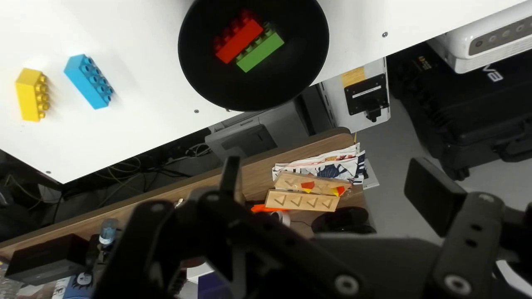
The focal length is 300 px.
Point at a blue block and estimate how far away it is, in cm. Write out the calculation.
Pixel: (88, 83)
Edge pixels: (78, 90), (101, 71)
Span in the image = sqrt((101 - 78)^2 + (90 - 71)^2) = 30 px
True span: about 3.7 cm
Depth = focal length * true span / span in the image = 300 * 3.7 / 30 = 37.0 cm
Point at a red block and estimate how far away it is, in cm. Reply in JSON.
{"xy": [239, 42], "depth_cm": 36.4}
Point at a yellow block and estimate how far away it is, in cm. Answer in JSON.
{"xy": [29, 95], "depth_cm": 38.1}
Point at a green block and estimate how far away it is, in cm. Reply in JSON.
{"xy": [261, 52], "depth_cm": 38.0}
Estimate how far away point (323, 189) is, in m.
0.845
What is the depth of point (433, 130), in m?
1.154
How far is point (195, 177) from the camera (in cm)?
79.3
